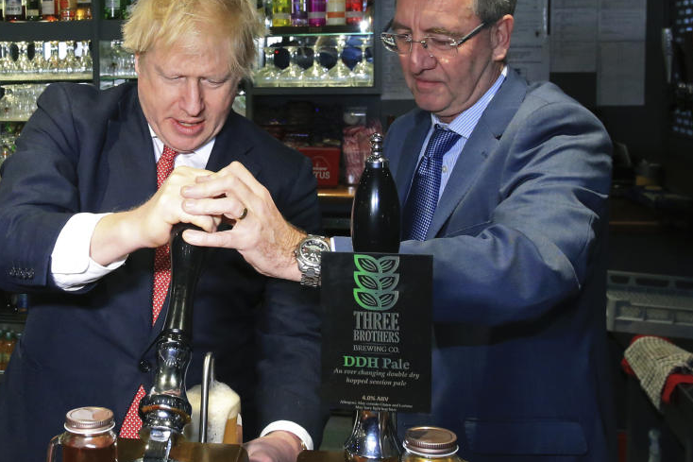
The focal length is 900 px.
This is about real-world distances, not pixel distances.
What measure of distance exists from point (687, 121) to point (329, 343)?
4.56m

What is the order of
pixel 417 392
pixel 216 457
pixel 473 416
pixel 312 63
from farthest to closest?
1. pixel 312 63
2. pixel 473 416
3. pixel 216 457
4. pixel 417 392

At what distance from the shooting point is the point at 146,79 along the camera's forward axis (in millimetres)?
1753

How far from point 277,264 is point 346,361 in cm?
30

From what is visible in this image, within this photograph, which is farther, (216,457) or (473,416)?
(473,416)

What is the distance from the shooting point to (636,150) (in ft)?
18.4

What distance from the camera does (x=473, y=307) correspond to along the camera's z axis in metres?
1.35

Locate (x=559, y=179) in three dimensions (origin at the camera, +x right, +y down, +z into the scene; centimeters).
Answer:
(36, -8, 151)

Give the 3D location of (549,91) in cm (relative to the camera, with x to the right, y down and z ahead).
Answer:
(39, -27, 174)

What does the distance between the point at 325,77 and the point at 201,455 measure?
4.20 m

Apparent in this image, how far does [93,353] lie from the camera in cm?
173

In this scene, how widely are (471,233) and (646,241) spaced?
105 inches

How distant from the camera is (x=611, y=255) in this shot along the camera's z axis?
13.2 feet

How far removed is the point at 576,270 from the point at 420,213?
0.48 m

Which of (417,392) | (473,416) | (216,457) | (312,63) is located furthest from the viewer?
(312,63)

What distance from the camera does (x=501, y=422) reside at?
1.69 meters

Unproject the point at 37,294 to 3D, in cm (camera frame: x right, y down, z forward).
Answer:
(-61, 13, 177)

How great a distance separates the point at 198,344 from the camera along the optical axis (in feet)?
5.88

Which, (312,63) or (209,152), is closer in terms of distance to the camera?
(209,152)

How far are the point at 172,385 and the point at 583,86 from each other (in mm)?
4849

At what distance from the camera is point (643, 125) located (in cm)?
564

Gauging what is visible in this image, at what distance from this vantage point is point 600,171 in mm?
1564

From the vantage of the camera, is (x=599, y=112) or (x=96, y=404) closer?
(x=96, y=404)
